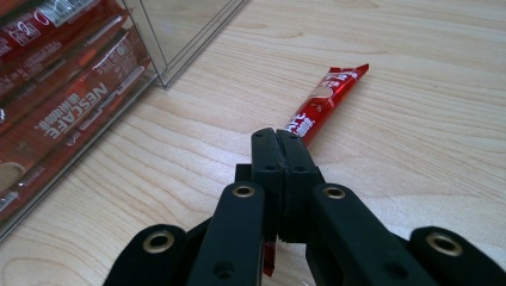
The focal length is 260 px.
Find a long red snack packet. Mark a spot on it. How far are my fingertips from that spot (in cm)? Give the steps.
Where the fingertips would meet: at (273, 157), depth: about 11.2 cm
Long red snack packet: at (29, 141), depth: about 12.4 cm
Forward = object depth - fingertip depth = 12.4 - 11.2 = 1.2 cm
Right of the fingertips: about -11.6 cm
Down from the fingertips: about -0.7 cm
Total distance = sqrt(forward^2 + right^2 + down^2) = sqrt(1.2^2 + (-11.6)^2 + (-0.7)^2) = 11.7 cm
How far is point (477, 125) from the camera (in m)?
0.15
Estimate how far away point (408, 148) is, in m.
0.14
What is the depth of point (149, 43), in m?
0.16
